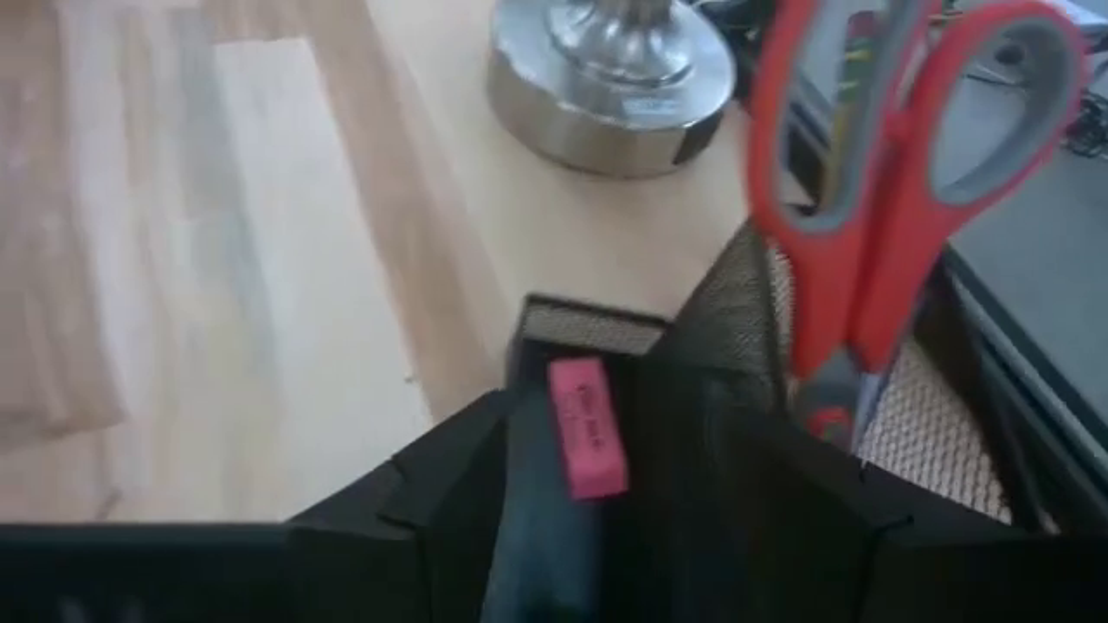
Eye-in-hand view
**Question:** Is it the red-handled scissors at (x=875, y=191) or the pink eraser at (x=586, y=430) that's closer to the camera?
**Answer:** The red-handled scissors.

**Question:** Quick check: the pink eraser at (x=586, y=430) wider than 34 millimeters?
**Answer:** No.

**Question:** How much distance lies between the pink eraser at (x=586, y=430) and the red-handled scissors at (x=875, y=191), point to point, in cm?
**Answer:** 11.4 centimeters.

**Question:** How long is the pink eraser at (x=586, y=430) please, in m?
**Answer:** 0.049 meters.

